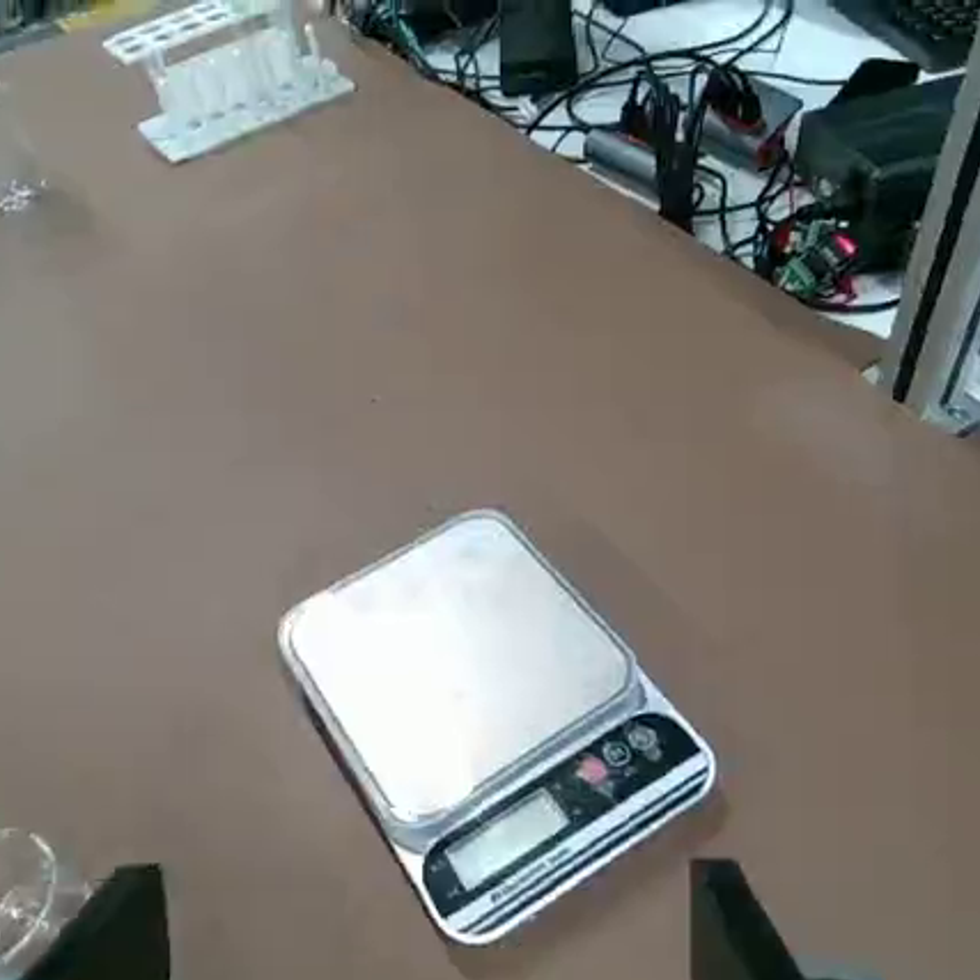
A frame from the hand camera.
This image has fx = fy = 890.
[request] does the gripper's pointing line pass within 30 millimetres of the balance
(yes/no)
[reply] no
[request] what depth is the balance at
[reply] 415 millimetres
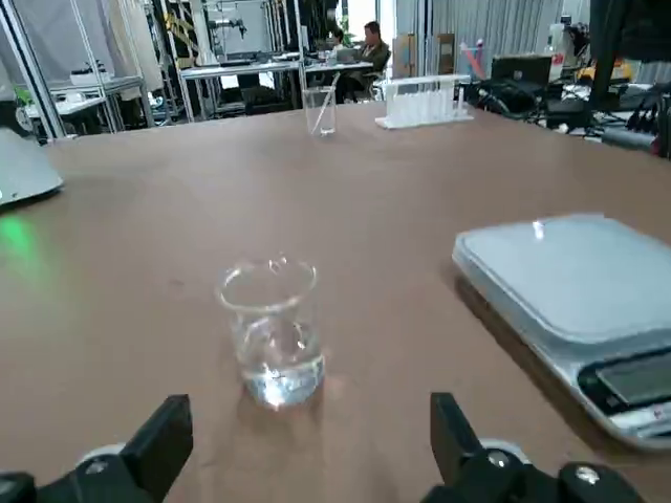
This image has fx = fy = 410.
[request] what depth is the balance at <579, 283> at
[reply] 267 millimetres
